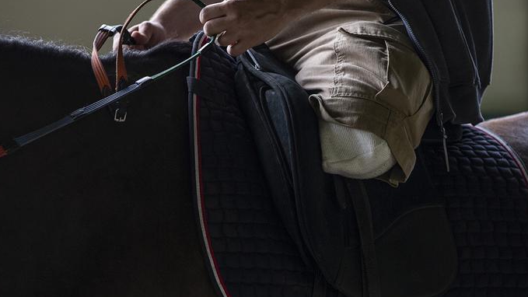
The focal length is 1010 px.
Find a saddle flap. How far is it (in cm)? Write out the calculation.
Position in the image: (291, 160)
Opposite edges: (253, 67), (330, 275)
Size in pixels = √((330 − 253)² + (275 − 67)²) = 222 px
True size ≈ 38.0 cm
Depth = focal length × true size / size in pixels = 1010 × 38.0 / 222 = 172.9 cm
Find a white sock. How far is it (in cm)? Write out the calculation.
Position in the image: (353, 151)
Opposite edges: (320, 138), (392, 166)
Size in pixels = √((392 − 320)² + (166 − 138)²) = 77 px
True size ≈ 13.2 cm
Depth = focal length × true size / size in pixels = 1010 × 13.2 / 77 = 173.1 cm
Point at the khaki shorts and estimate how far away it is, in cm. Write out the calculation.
Position in the image: (361, 73)
Opposite edges: (312, 12), (419, 141)
Size in pixels = √((419 − 312)² + (141 − 12)²) = 168 px
True size ≈ 30.6 cm
Depth = focal length × true size / size in pixels = 1010 × 30.6 / 168 = 184.0 cm
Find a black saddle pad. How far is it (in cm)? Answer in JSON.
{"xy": [285, 281], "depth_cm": 172.0}
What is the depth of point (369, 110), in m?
1.751
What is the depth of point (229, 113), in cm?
178.8
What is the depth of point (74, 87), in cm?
171.8
